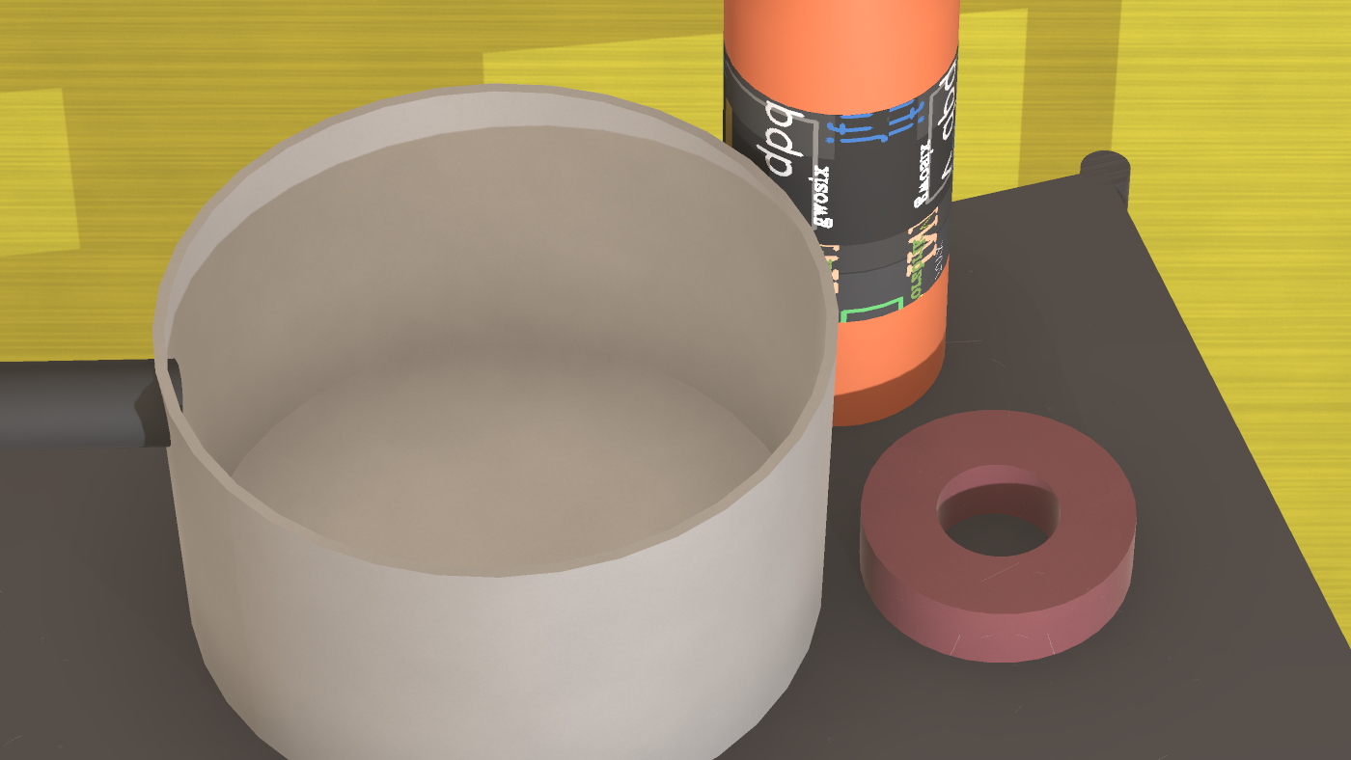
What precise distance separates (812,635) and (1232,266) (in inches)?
22.18

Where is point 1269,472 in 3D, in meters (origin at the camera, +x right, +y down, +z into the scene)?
(0.217, 0.034, 2.052)

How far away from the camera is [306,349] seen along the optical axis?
1.486 meters

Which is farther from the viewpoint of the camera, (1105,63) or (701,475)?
(1105,63)

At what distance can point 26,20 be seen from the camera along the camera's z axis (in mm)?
1887

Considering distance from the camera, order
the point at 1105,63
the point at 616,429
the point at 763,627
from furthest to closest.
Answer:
the point at 1105,63
the point at 616,429
the point at 763,627

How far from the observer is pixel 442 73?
6.250 ft

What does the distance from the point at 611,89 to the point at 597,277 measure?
0.426m

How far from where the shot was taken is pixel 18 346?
2.002 meters

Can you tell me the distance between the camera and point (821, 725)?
142.5 cm

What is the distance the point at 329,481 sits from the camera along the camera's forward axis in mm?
1478

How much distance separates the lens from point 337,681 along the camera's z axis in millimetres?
1378

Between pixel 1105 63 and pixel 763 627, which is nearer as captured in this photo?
pixel 763 627

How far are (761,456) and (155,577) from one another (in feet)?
0.533

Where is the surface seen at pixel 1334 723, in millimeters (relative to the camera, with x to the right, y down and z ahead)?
(167, 87, 1425)

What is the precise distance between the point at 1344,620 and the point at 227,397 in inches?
29.60

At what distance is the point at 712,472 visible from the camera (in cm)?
148.0

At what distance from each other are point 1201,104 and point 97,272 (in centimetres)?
39.1

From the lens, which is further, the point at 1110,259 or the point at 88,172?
the point at 88,172

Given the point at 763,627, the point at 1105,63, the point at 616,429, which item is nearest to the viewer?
the point at 763,627

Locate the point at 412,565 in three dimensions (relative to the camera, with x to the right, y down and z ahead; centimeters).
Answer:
(-6.2, 4.4, 133.6)

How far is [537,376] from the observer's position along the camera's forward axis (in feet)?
4.934

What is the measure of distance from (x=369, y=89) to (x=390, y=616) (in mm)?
582
